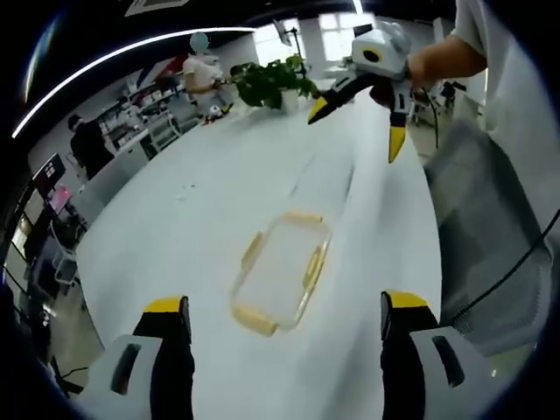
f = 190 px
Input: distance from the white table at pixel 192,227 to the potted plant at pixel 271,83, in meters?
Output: 0.634 m
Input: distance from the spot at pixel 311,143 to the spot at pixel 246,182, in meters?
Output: 0.227 m
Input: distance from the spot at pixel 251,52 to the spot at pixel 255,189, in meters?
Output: 6.048 m
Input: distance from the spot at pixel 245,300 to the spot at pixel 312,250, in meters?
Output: 0.125 m
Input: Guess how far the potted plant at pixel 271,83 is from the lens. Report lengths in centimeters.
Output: 63.1 cm
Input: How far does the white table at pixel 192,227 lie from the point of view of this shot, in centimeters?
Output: 36.1 cm
